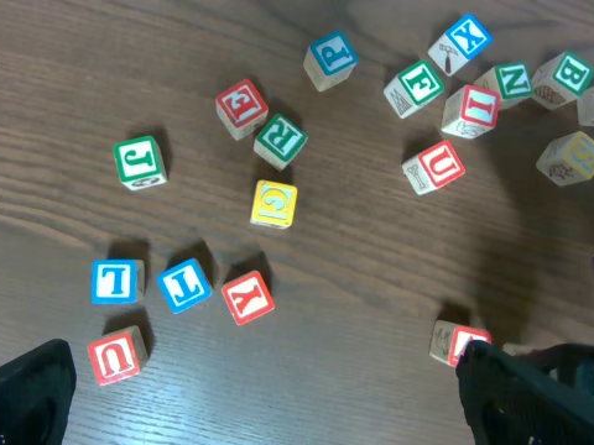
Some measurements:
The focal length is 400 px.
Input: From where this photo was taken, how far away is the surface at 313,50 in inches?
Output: The depth is 12 inches.
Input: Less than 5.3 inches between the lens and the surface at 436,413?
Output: no
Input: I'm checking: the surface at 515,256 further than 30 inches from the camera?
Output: no
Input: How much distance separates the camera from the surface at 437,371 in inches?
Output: Its depth is about 13 inches.
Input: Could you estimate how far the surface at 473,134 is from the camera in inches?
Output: Looks like 14 inches.
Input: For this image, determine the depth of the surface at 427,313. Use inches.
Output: It's 13 inches away.
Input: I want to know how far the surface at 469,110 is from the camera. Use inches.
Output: Close to 13 inches.
